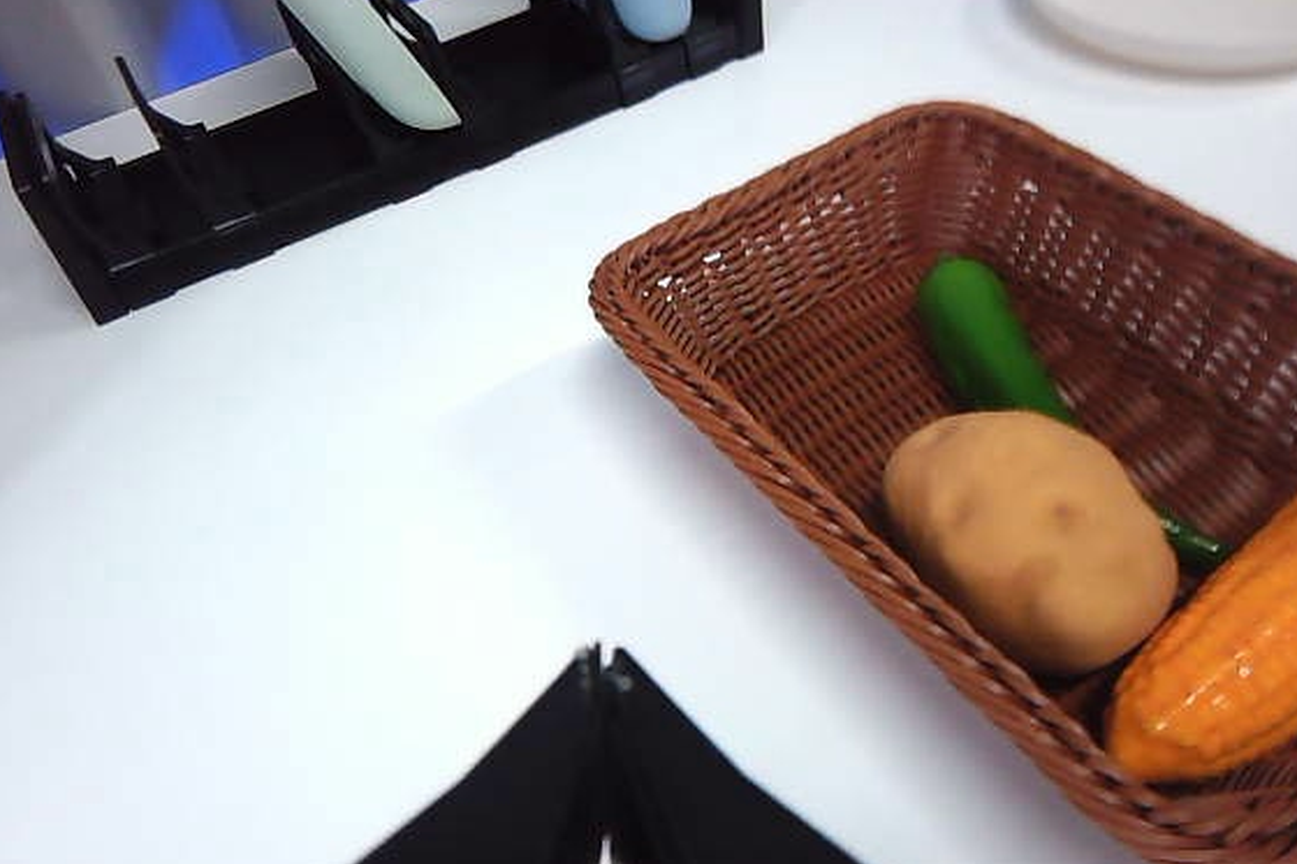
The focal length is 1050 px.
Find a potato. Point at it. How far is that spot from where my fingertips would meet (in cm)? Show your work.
Where the fingertips would meet: at (602, 684), depth: about 13.3 cm
Potato: at (1020, 517), depth: about 29.3 cm
Forward = object depth - fingertip depth = 29.3 - 13.3 = 16.0 cm
Right of the fingertips: about 11.6 cm
Down from the fingertips: about -1.4 cm
Straight-line distance = sqrt(forward^2 + right^2 + down^2) = sqrt(16.0^2 + 11.6^2 + (-1.4)^2) = 19.8 cm
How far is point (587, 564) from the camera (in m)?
0.382
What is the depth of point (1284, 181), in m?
0.467
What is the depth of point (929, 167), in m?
0.423
